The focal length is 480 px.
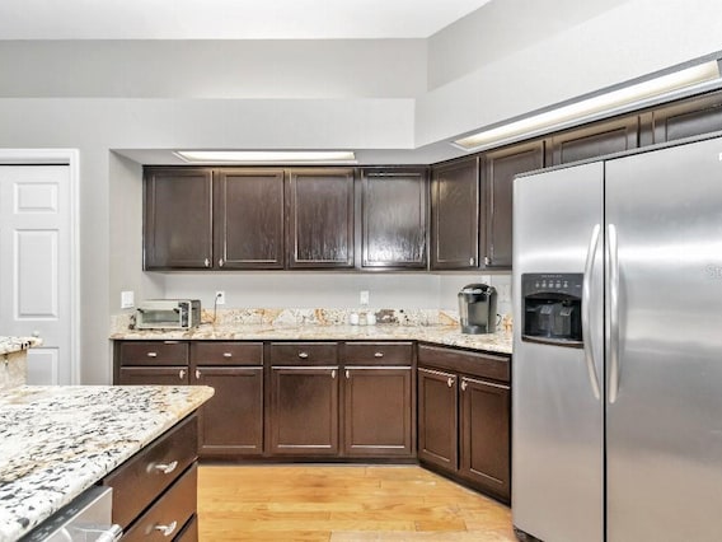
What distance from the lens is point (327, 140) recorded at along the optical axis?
3.29m

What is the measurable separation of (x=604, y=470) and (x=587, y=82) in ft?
5.78

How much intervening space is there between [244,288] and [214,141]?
1.27 metres

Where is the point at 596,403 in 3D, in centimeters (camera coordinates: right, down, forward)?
(102, 57, 205)

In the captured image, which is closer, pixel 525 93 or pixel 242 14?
pixel 525 93

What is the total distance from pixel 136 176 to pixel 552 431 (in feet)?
11.0

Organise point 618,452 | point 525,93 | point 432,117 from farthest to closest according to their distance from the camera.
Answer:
point 432,117
point 525,93
point 618,452

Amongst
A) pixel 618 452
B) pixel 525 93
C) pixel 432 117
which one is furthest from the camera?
pixel 432 117

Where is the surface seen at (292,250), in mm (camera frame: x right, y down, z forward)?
(-523, -161, 3722)

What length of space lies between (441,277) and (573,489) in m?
2.10

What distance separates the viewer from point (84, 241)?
3.38 metres

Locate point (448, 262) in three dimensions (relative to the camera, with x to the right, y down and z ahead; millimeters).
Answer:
(639, -60, 3508)

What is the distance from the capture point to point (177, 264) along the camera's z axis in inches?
147

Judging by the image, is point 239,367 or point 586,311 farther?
point 239,367

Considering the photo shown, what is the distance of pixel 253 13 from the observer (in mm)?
3194

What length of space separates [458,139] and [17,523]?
2827 mm

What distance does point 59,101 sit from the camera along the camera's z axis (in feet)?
11.1

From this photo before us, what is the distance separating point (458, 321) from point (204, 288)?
2127 mm

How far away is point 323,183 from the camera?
3.71 metres

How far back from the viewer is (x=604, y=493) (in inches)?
79.3

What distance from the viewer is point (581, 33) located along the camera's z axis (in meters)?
2.28

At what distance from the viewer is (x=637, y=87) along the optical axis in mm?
2180

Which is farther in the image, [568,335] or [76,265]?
[76,265]
